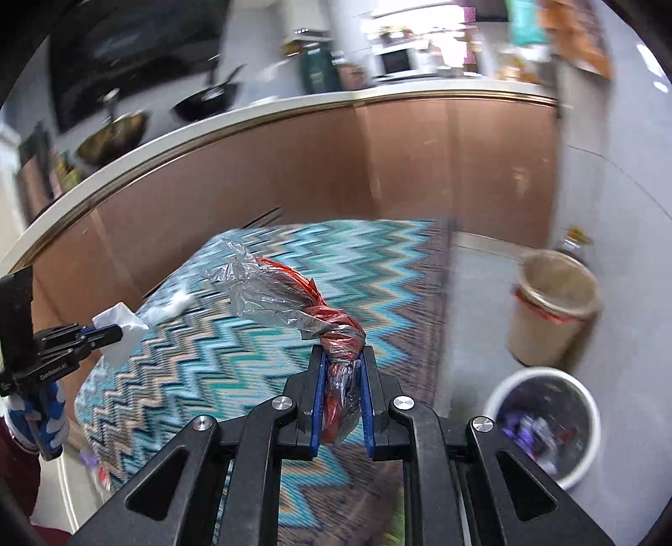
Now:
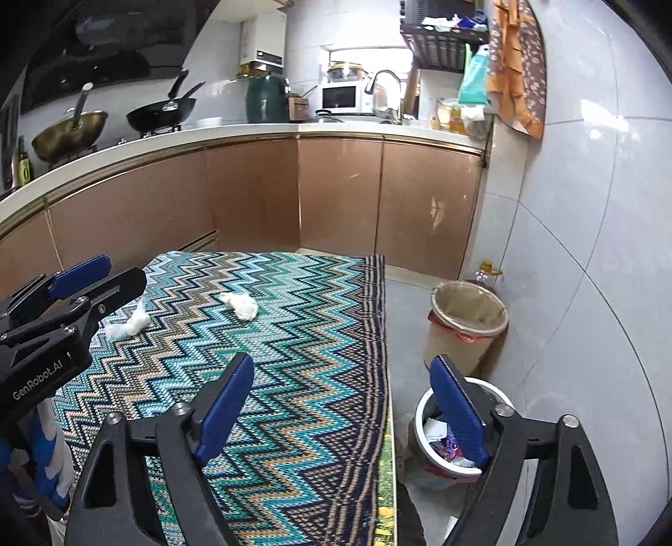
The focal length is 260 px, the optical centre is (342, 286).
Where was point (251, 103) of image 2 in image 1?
[302, 79]
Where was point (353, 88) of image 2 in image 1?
[406, 51]
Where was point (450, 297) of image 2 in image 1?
[537, 269]
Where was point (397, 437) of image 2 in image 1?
hidden
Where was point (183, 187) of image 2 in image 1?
[238, 168]
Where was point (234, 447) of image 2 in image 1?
hidden
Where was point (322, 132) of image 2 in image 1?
[382, 97]
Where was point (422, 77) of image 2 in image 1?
[478, 32]
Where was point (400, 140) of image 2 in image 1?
[465, 95]
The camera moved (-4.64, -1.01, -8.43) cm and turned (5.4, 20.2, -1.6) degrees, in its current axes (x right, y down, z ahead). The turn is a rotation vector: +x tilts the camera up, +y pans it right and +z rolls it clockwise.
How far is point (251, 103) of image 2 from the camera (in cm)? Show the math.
Same point in image 1: (302, 79)
Lens distortion: too large to triangulate
Estimated depth ≈ 112.4 cm
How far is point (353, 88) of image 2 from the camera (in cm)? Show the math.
Same point in image 1: (406, 51)
Lens distortion: too large to triangulate
Estimated depth ≈ 135.4 cm
